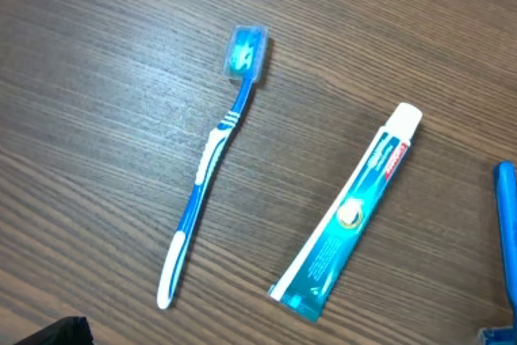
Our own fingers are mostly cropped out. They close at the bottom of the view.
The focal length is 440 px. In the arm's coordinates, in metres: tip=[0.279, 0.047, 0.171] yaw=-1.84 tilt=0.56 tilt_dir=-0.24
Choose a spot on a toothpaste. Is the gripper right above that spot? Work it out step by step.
Toothpaste: pixel (302, 286)
Where the gripper would land: (308, 268)
Offset right in the image ≈ -0.004 m
Offset up in the image ≈ -0.011 m
Image right, in the arm's axes = (cos(yaw), sin(yaw)) = (cos(-1.84), sin(-1.84)) = (-0.266, -0.964)
Image up, in the arm's axes = (-sin(yaw), cos(yaw)) = (0.964, -0.266)
Move = offset right × image right + offset up × image up = -0.004 × (-0.266, -0.964) + (-0.011) × (0.964, -0.266) = (-0.010, 0.007) m
New position = tip + move = (0.279, 0.047) + (-0.010, 0.007) = (0.269, 0.054) m
Distance to move = √((-0.010)² + 0.007²) = 0.012 m
Lined up (within 0.02 m)? 0.012 < 0.02, so yes
